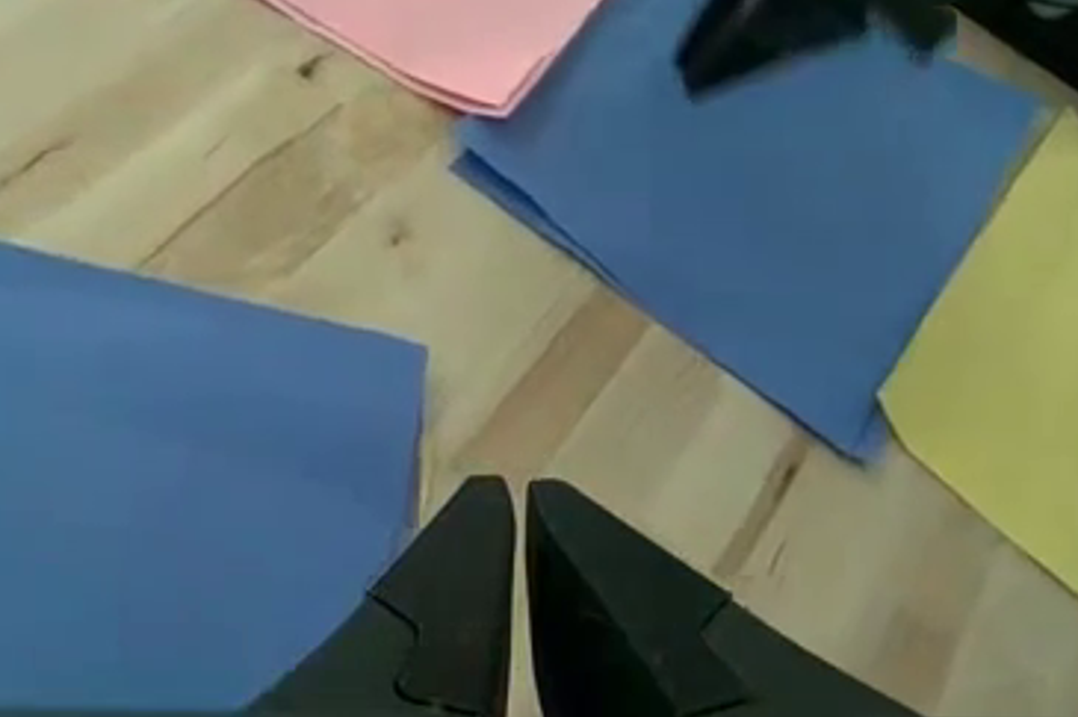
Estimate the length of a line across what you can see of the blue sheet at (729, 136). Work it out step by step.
Physical span ≈ 22.6 cm
Endpoints: (581, 38), (943, 279)
Span in the image = √((943 − 581)² + (279 − 38)²) = 435 px
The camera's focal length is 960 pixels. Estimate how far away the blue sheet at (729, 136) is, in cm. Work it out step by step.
Depth = focal length × physical span ÷ span in the image = 960 × 22.6 ÷ 435 = 49.9 cm
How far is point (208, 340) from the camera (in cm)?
37.5
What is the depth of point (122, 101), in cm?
42.2
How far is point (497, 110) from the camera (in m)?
0.47
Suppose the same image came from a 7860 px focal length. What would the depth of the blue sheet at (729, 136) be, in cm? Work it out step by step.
Depth = focal length × physical span ÷ span in the image = 7860 × 22.6 ÷ 435 = 408.4 cm
